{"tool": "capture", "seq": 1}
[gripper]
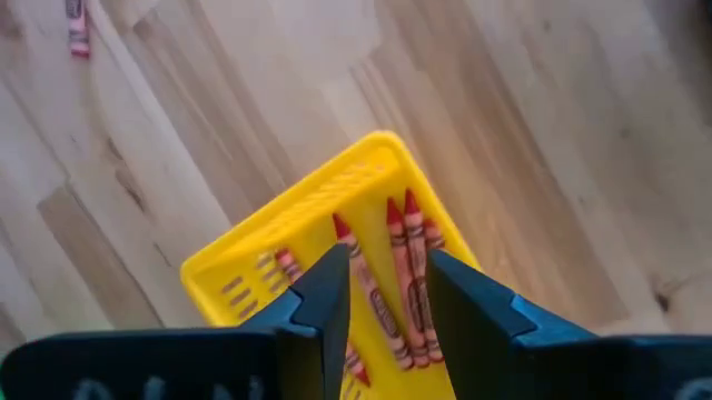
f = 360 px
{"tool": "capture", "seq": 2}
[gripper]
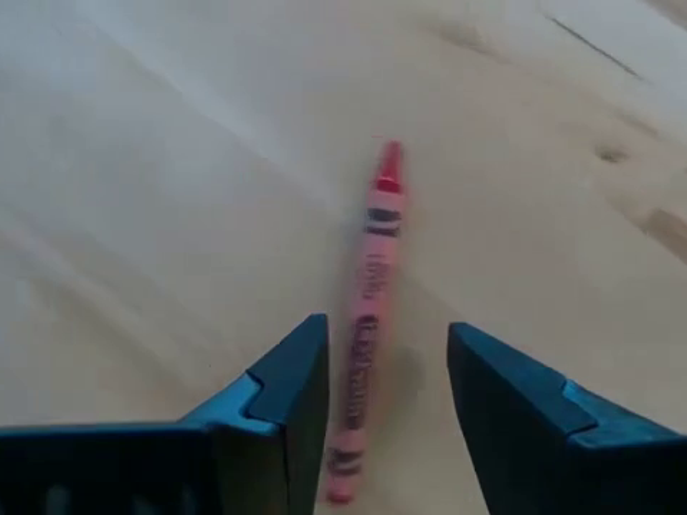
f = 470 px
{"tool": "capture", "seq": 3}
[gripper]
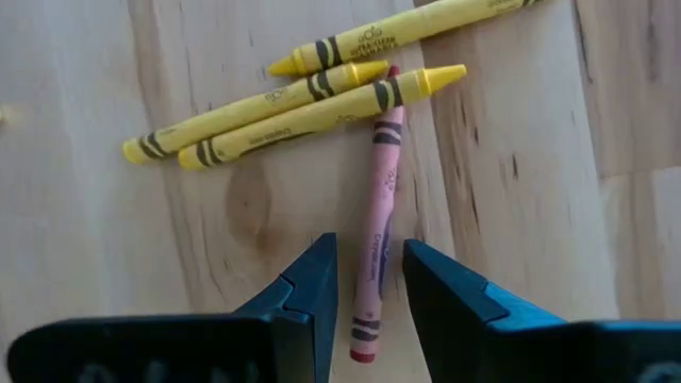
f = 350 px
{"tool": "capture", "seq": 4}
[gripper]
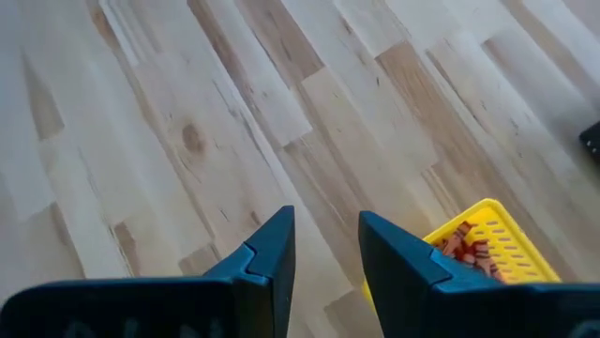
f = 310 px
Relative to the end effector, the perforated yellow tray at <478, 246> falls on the right.
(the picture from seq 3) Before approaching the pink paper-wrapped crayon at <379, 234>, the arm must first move 0.0 cm to the left and 0.5 cm up.
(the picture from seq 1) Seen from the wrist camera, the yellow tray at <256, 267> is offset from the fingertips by 6.6 cm to the left.
